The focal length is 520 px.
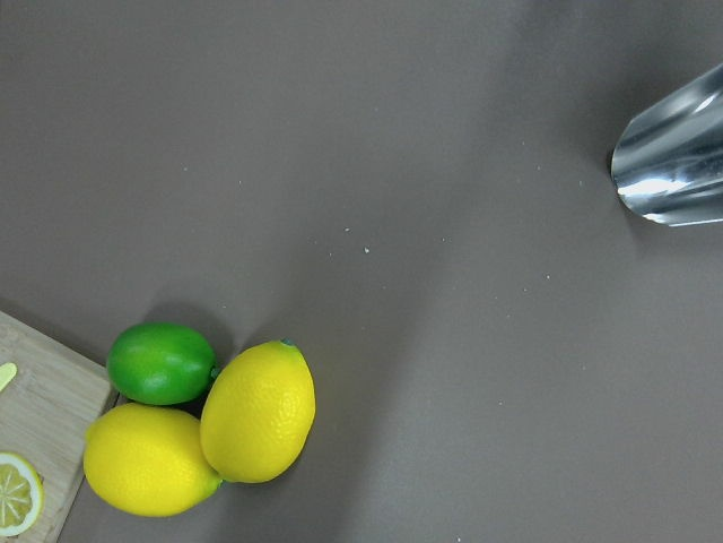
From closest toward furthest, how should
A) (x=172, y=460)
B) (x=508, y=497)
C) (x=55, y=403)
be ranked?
(x=172, y=460)
(x=508, y=497)
(x=55, y=403)

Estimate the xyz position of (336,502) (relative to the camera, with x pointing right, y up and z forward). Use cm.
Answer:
(-1.8, -15.8, 35.4)

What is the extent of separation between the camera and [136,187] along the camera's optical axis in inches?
14.75

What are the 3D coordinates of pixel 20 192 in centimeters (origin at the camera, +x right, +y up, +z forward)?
(-25.5, 5.7, 38.8)

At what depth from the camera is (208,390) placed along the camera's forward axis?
351 millimetres

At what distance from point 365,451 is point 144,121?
0.915 feet

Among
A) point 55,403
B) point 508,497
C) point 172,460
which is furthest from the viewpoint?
point 55,403

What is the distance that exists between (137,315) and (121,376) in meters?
0.060

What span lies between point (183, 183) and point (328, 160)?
0.345ft

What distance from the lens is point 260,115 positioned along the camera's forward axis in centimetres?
36.2

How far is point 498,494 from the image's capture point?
339 millimetres

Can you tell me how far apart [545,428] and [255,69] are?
308 mm

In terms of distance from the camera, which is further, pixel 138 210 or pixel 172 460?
pixel 138 210

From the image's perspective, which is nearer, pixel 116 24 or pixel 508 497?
pixel 508 497

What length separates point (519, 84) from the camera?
33.8 centimetres

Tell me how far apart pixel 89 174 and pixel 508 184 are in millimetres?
297

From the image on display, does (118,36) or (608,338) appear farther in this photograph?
(118,36)

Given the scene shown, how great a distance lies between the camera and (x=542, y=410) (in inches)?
13.20

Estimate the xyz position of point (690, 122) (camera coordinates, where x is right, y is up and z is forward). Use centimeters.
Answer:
(19.5, 8.8, 31.0)

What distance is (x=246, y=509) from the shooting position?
36.2 cm

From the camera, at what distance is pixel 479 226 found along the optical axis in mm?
341

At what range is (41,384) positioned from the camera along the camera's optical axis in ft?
1.196

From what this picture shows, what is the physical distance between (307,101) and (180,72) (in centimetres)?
9.6
